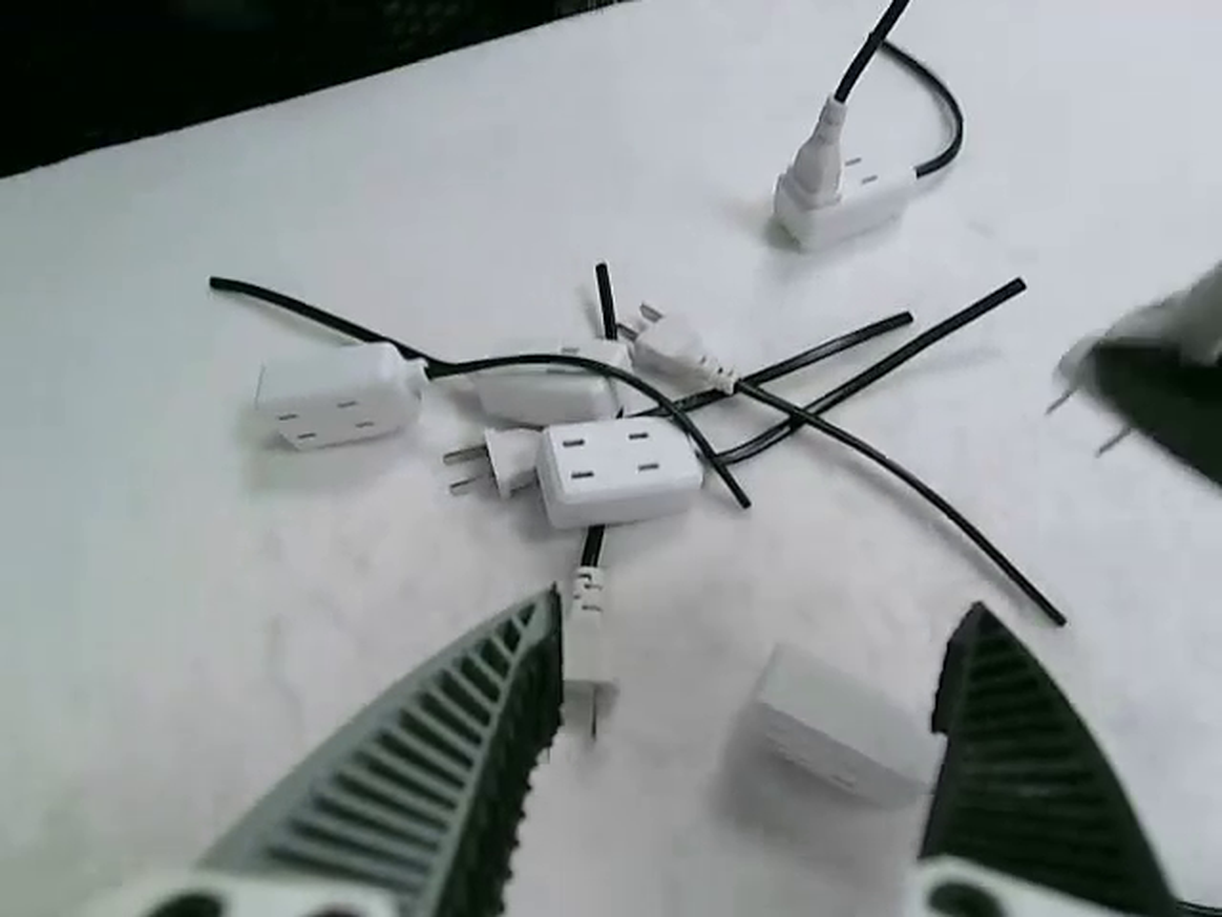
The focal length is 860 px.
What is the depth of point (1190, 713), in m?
0.235
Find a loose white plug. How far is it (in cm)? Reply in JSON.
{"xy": [589, 661], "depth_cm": 25.2}
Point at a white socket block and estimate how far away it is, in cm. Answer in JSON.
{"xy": [839, 726], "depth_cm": 21.9}
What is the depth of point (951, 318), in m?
0.303
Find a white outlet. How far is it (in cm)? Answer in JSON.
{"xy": [621, 472], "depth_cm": 26.4}
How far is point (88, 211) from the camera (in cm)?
38.7
